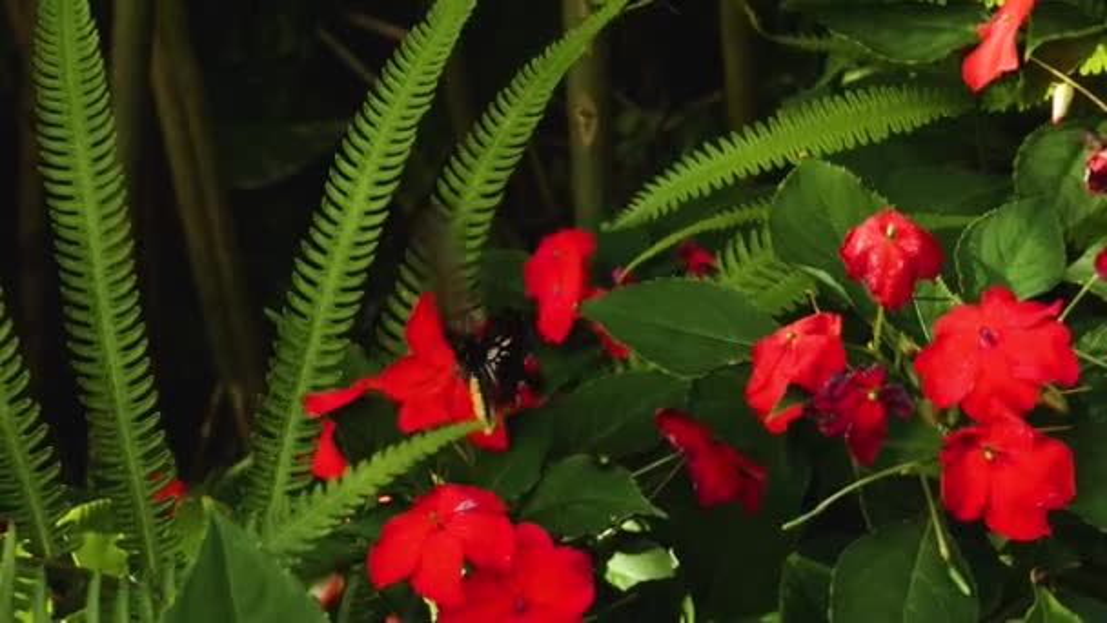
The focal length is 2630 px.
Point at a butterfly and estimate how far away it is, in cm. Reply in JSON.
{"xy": [474, 323], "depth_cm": 81.8}
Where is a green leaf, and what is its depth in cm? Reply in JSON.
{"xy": [681, 323], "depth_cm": 81.2}
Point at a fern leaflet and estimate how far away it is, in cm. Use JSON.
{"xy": [792, 141], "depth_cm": 91.0}
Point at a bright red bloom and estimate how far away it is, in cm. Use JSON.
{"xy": [996, 356], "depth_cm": 75.0}
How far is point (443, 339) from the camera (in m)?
0.809
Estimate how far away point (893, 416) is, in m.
0.789
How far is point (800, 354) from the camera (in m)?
0.768
